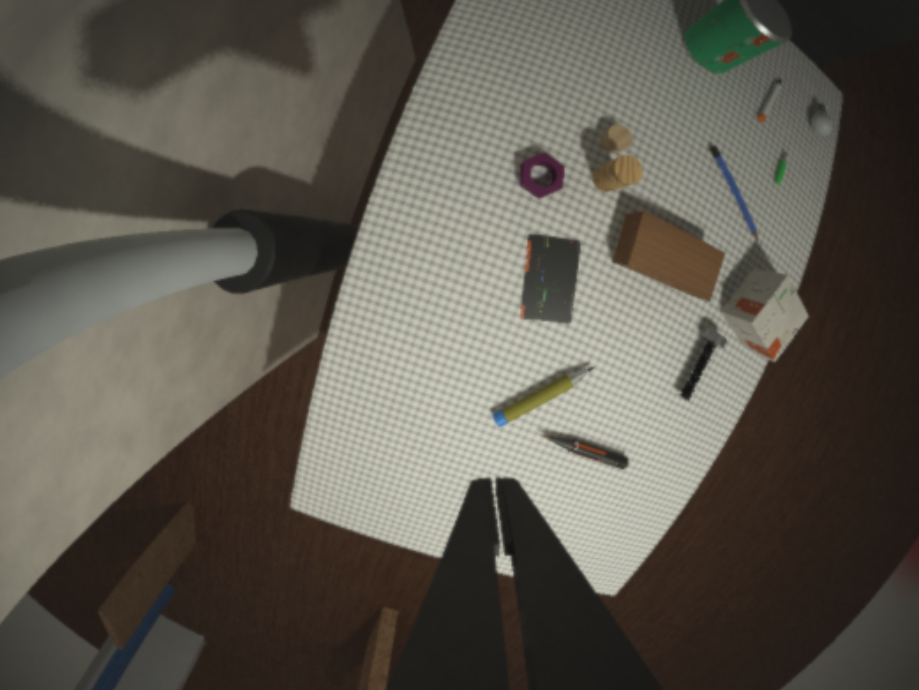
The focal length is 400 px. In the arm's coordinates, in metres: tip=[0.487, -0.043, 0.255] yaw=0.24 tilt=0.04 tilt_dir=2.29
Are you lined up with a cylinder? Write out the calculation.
Cylinder: pixel (618, 173)
Going straight down, the gripper lands at: (468, 303)
Gap right in the image ≈ 0.130 m
Gap up in the image ≈ 0.125 m
Image right, in the arm's axes = (cos(yaw), sin(yaw)) = (cos(0.24), sin(0.24)) = (0.971, 0.238)
Image up, in the arm's axes = (-sin(yaw), cos(yaw)) = (-0.238, 0.971)
Move = gap right × image right + gap up × image up = 0.130 × (0.971, 0.238) + 0.125 × (-0.238, 0.971) = (0.096, 0.152) m
Target = tip + move = (0.487, -0.043) + (0.096, 0.152) = (0.583, 0.109) m
Distance to move = √(0.096² + 0.152²) = 0.180 m
Lined up (within 0.02 m)? 0.180 ≥ 0.02, so no
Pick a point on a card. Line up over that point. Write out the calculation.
Card: pixel (549, 277)
Going straight down, the gripper lands at: (468, 303)
Gap right in the image ≈ 0.081 m
Gap up in the image ≈ 0.025 m
Image right, in the arm's axes = (cos(yaw), sin(yaw)) = (cos(0.24), sin(0.24)) = (0.971, 0.238)
Image up, in the arm's axes = (-sin(yaw), cos(yaw)) = (-0.238, 0.971)
Move = gap right × image right + gap up × image up = 0.081 × (0.971, 0.238) + 0.025 × (-0.238, 0.971) = (0.073, 0.044) m
Target = tip + move = (0.487, -0.043) + (0.073, 0.044) = (0.560, 0.001) m
Distance to move = √(0.073² + 0.044²) = 0.085 m
Lined up before moving (within 0.02 m)? 0.085 ≥ 0.02, so no
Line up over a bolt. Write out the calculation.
Bolt: pixel (702, 360)
Going straight down, the gripper lands at: (468, 303)
Gap right in the image ≈ 0.262 m
Gap up in the image ≈ -0.055 m
Image right, in the arm's axes = (cos(yaw), sin(yaw)) = (cos(0.24), sin(0.24)) = (0.971, 0.238)
Image up, in the arm's axes = (-sin(yaw), cos(yaw)) = (-0.238, 0.971)
Move = gap right × image right + gap up × image up = 0.262 × (0.971, 0.238) + (-0.055) × (-0.238, 0.971) = (0.267, 0.009) m
Target = tip + move = (0.487, -0.043) + (0.267, 0.009) = (0.754, -0.034) m
Distance to move = √(0.267² + 0.009²) = 0.267 m
Lined up before moving (within 0.02 m)? 0.267 ≥ 0.02, so no
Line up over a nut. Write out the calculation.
Nut: pixel (549, 166)
Going straight down, the gripper lands at: (468, 303)
Gap right in the image ≈ 0.081 m
Gap up in the image ≈ 0.136 m
Image right, in the arm's axes = (cos(yaw), sin(yaw)) = (cos(0.24), sin(0.24)) = (0.971, 0.238)
Image up, in the arm's axes = (-sin(yaw), cos(yaw)) = (-0.238, 0.971)
Move = gap right × image right + gap up × image up = 0.081 × (0.971, 0.238) + 0.136 × (-0.238, 0.971) = (0.046, 0.151) m
Target = tip + move = (0.487, -0.043) + (0.046, 0.151) = (0.533, 0.108) m
Distance to move = √(0.046² + 0.151²) = 0.158 m
Lined up before moving (within 0.02 m)? 0.158 ≥ 0.02, so no
